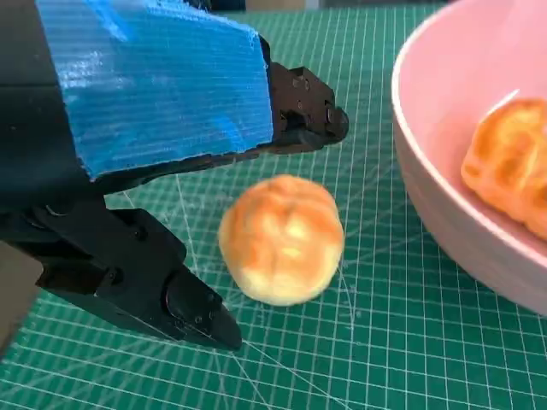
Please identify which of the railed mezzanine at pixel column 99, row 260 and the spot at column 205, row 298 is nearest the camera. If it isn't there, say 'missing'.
missing
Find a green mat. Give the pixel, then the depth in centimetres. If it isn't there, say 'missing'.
column 385, row 358, 18.0 cm
